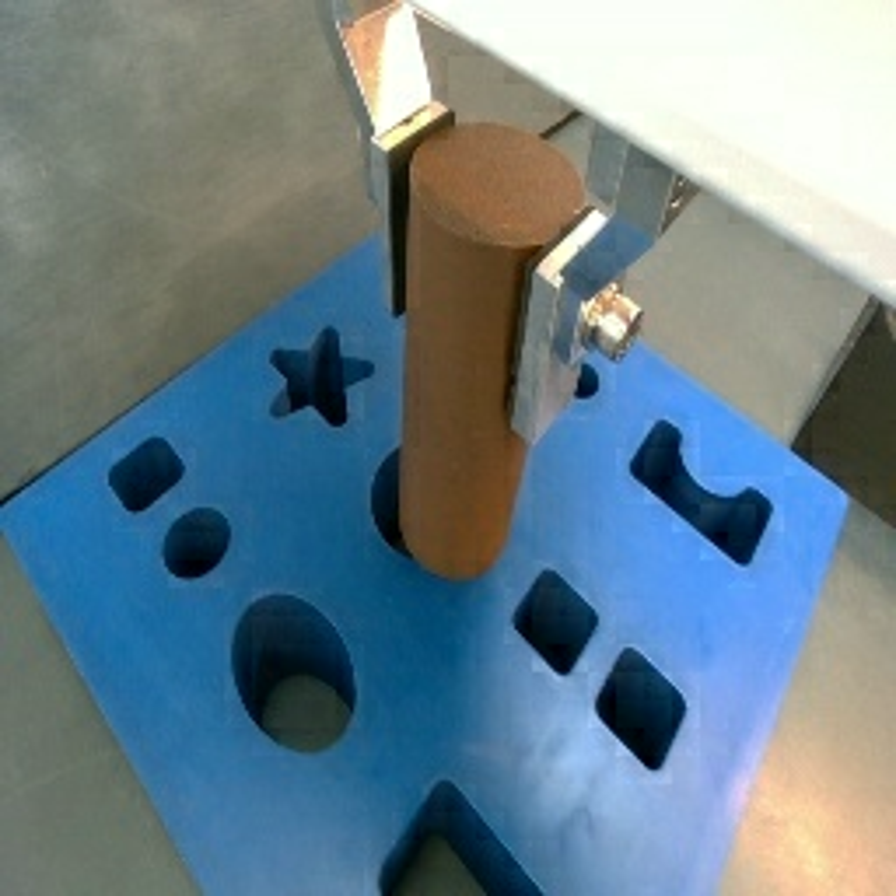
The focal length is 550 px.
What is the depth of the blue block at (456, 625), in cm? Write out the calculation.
True size ≈ 25.4 cm
Endpoints: (43, 478), (768, 737)
Apparent size = sqrt((768 - 43)^2 + (737 - 478)^2) = 770 px
Depth = focal length * true size / apparent size = 550 * 25.4 / 770 = 18.1 cm
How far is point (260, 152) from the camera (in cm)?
30.8
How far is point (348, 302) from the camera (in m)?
0.256
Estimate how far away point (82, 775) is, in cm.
19.6
